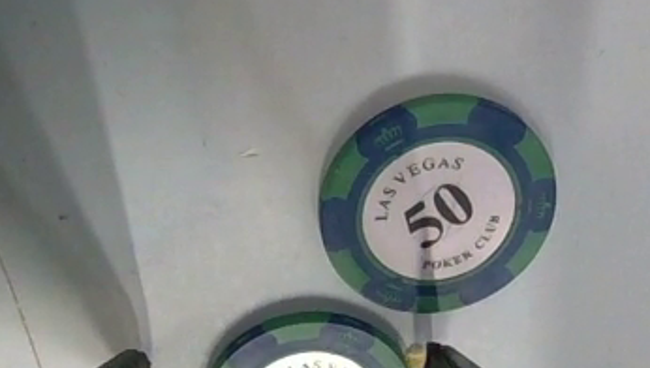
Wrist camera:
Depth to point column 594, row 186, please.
The depth is 14.1 cm.
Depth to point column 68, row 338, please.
The depth is 14.2 cm.
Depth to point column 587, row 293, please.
The depth is 15.1 cm.
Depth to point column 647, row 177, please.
The depth is 14.2 cm.
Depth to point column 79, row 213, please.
The depth is 13.2 cm.
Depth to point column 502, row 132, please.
The depth is 13.2 cm.
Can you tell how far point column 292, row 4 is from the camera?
Point column 292, row 4 sits about 12.2 cm away.
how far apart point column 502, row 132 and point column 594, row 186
Close to 2.2 cm.
